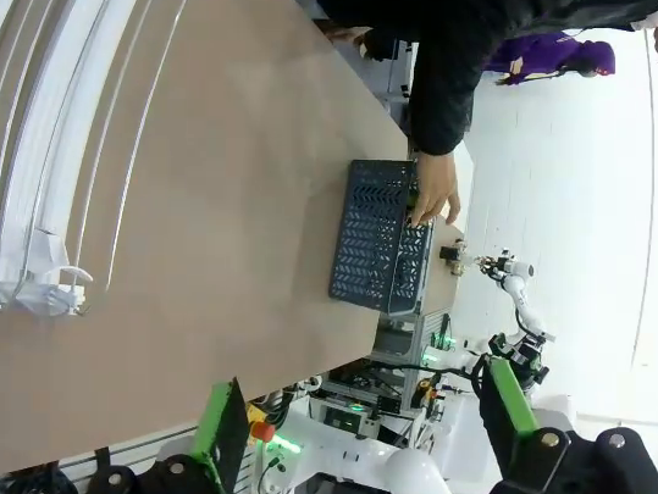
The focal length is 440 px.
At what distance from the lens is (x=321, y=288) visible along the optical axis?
32.10 inches

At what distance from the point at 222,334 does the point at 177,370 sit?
0.089 metres

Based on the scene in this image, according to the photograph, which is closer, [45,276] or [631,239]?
[45,276]

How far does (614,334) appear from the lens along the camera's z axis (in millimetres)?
3434

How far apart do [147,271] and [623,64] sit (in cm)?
506.7

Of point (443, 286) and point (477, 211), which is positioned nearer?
point (443, 286)

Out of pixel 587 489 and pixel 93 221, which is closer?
pixel 587 489

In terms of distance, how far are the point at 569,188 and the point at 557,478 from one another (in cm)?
438.1

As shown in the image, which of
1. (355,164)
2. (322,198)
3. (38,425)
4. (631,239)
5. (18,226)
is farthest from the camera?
(631,239)

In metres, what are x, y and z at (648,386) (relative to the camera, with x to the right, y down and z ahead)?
(2.937, 1.300, 3.200)

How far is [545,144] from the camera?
3.940 m

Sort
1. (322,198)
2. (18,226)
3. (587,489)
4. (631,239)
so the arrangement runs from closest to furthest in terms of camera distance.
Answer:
(587,489) → (18,226) → (322,198) → (631,239)

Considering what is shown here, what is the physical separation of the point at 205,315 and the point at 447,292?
2731 millimetres

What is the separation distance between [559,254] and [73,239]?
415.1 cm

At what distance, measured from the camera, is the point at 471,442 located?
2.490 metres

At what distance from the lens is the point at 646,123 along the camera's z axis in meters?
3.548

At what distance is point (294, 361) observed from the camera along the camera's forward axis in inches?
29.96

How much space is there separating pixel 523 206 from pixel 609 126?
128.6 centimetres

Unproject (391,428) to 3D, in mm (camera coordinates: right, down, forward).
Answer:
(388, 1154, 2636)

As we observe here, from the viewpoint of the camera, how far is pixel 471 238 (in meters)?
4.085

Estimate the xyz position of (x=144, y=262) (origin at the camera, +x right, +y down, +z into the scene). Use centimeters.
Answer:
(-18.7, 1.6, 42.4)

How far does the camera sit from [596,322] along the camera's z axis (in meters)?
3.523

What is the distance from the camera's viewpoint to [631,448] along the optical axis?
0.261 feet
